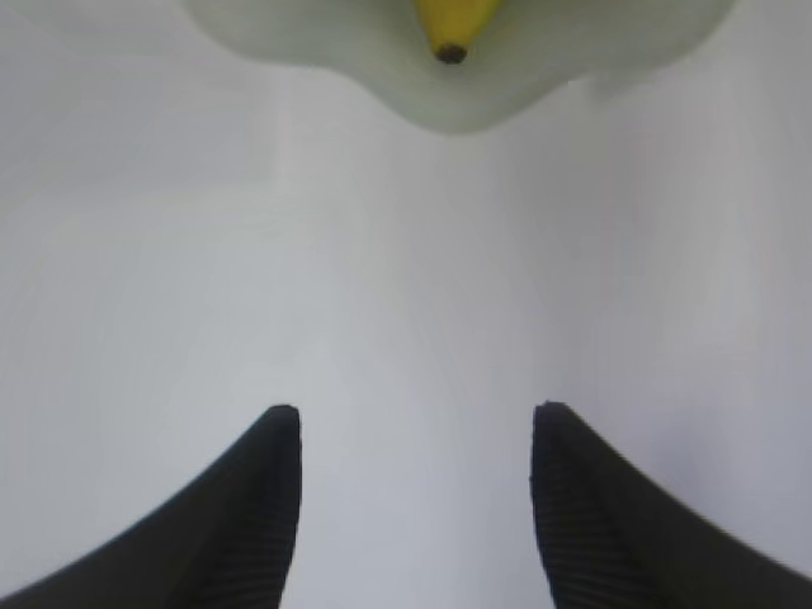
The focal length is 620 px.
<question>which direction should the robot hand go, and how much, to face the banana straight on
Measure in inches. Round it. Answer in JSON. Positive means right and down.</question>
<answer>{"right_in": 0, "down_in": -3}</answer>
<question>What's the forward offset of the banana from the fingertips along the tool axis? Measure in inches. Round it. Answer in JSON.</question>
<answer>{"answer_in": 5}</answer>
